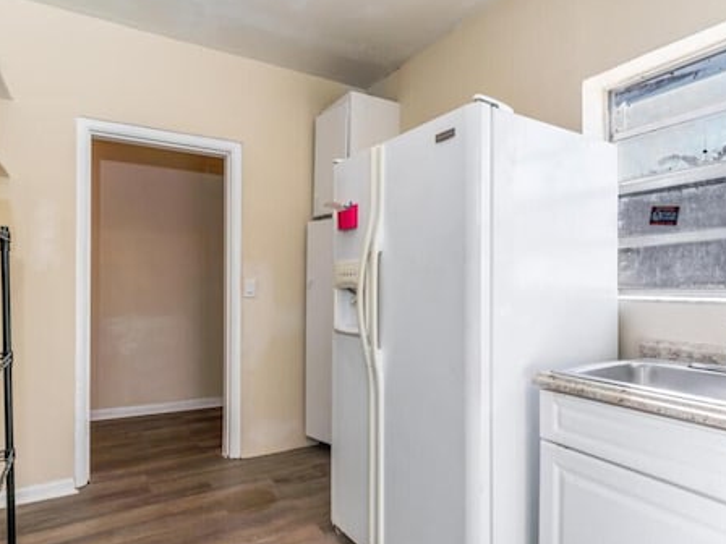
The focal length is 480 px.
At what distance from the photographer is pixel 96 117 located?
8.96ft

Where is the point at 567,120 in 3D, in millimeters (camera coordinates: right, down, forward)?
(915, -675, 2189)

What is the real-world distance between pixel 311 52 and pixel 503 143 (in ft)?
6.75

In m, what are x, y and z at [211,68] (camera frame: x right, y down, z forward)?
(-0.97, -1.30, 3.11)

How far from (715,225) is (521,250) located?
33.3 inches

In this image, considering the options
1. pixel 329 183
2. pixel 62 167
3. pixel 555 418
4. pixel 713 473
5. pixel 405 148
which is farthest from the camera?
pixel 329 183

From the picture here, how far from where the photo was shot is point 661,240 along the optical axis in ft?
6.42

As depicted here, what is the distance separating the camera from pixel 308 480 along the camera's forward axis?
2782mm

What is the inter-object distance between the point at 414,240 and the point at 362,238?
0.32 m

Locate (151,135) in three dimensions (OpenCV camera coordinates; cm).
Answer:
(-126, -81, 288)

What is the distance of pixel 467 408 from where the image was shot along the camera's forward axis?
1.48 meters

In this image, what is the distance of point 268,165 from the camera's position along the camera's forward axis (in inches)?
129

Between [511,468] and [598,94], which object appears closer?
[511,468]

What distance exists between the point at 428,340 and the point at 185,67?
2.44m

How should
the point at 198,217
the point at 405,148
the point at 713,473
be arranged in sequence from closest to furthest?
the point at 713,473
the point at 405,148
the point at 198,217

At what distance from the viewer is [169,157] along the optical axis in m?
4.33

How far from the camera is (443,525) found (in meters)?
1.56

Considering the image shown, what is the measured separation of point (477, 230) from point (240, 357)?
2.13 meters

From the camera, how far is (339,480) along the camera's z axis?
2127 millimetres

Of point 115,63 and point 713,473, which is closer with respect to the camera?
point 713,473

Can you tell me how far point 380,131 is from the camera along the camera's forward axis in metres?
3.21

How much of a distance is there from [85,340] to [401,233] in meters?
1.98

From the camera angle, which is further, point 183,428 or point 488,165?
point 183,428
